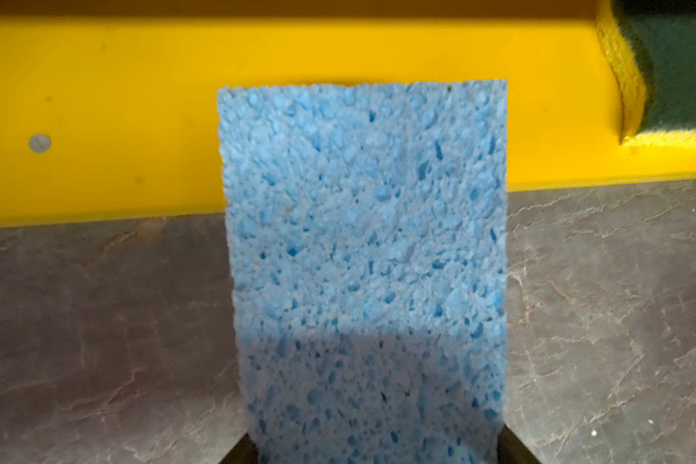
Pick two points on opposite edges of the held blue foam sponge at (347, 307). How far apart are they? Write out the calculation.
Real size ≈ 7.1 cm
Edges: (234, 307), (504, 307)
Size in the image = 504 - 234 = 270 px
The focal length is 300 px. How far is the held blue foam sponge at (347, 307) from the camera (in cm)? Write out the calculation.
Distance from the camera = focal length * real size / size in the image = 300 * 7.1 / 270 = 7.9 cm
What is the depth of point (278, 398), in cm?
8.0
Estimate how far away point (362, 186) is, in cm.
7.8
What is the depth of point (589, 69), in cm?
19.4
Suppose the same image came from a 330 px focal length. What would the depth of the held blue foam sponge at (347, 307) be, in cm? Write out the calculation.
Distance from the camera = focal length * real size / size in the image = 330 * 7.1 / 270 = 8.7 cm
